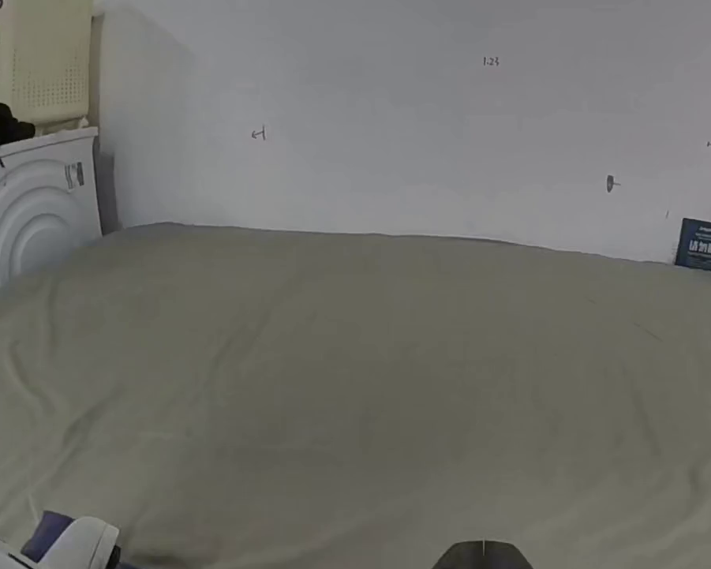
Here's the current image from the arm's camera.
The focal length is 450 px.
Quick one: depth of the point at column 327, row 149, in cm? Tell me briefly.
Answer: Looks like 123.0 cm.
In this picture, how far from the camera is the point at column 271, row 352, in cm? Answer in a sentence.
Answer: That's 55.1 cm.
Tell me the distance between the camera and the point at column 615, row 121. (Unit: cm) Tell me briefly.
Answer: 95.6 cm, roughly.
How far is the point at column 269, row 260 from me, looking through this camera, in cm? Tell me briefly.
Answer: 95.5 cm.
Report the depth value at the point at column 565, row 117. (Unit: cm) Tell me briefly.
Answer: 99.9 cm.
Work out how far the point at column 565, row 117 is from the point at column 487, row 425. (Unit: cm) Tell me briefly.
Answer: ~91.4 cm
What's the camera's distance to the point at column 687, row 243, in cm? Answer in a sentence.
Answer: The camera is 96.7 cm from the point at column 687, row 243.
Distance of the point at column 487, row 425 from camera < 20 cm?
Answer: Nope
